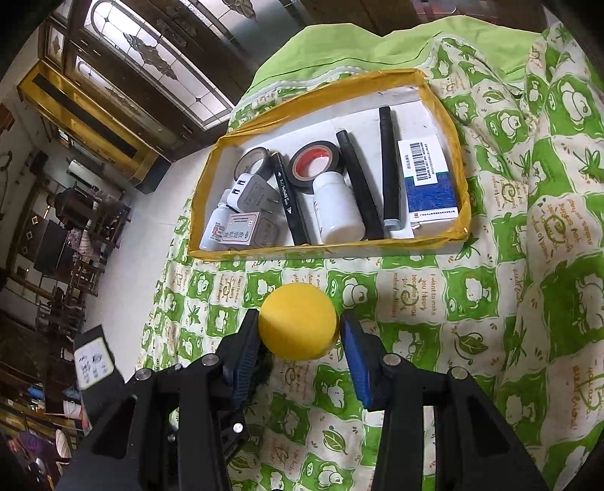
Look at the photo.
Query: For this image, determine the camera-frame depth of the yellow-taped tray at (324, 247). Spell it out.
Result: Sixteen centimetres.
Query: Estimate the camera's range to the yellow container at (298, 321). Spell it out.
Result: Eleven centimetres.
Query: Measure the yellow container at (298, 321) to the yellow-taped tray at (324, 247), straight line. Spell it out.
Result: Seven centimetres.
